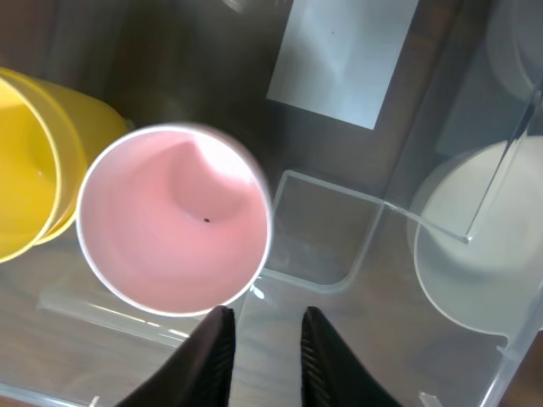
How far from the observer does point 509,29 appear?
0.22m

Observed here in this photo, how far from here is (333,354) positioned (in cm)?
7.2

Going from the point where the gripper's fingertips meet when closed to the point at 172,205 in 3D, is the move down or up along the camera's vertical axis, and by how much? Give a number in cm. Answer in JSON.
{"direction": "up", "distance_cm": 3.3}

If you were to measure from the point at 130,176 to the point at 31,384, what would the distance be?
0.24 m

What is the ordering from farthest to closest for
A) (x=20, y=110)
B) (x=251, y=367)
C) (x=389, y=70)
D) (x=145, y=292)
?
(x=251, y=367) → (x=389, y=70) → (x=20, y=110) → (x=145, y=292)

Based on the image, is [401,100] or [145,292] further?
[401,100]

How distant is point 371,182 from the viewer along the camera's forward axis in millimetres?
247

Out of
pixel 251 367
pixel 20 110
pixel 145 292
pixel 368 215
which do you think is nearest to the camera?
pixel 145 292

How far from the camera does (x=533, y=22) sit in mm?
223

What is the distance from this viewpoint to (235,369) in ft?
0.93

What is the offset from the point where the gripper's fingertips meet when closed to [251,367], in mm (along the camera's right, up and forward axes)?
(-13, -93, 188)

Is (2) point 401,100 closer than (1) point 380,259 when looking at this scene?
Yes

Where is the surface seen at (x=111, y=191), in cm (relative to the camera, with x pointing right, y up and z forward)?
(-6.9, 0.5, 15.6)

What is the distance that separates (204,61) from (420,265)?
19.5 centimetres

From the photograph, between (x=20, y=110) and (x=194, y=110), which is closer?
(x=20, y=110)

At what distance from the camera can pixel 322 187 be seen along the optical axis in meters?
0.25

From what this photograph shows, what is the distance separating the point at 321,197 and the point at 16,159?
18.1cm

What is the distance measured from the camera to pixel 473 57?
22.7 cm

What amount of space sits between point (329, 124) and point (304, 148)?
0.02 m

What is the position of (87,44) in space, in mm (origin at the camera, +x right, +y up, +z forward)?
(-115, 100, 226)

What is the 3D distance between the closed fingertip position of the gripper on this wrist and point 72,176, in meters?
0.10

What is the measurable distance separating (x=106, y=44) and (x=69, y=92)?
6.2 cm

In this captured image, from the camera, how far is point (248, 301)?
27.0cm

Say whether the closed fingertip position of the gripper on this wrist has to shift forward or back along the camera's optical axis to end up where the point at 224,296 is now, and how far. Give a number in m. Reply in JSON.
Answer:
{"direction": "forward", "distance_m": 0.061}

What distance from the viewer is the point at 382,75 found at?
0.23m

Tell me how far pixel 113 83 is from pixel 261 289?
0.566 ft

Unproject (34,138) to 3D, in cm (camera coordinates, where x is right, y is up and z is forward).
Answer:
(-13.3, 3.6, 20.1)
